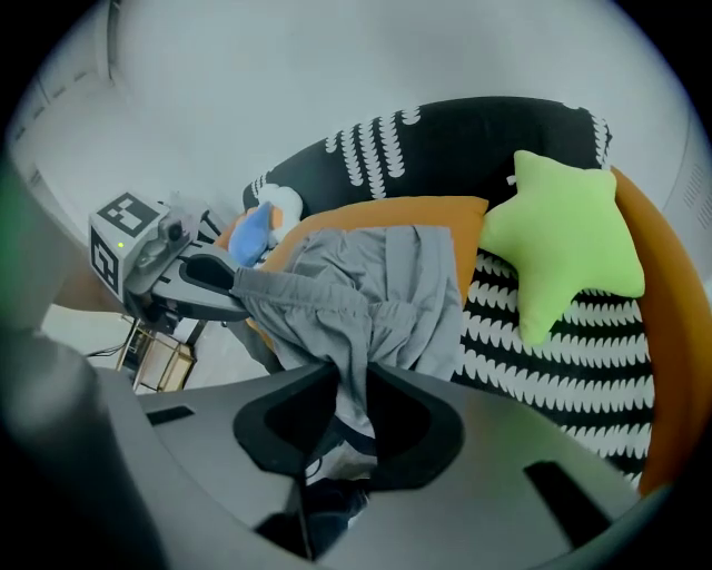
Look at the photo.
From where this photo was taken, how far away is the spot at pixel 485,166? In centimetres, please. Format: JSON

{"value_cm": 28.1}

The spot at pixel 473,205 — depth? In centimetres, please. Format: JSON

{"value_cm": 23.5}

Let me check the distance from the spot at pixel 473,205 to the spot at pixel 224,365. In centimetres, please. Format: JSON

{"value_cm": 157.6}

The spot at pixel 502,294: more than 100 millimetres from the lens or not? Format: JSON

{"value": true}

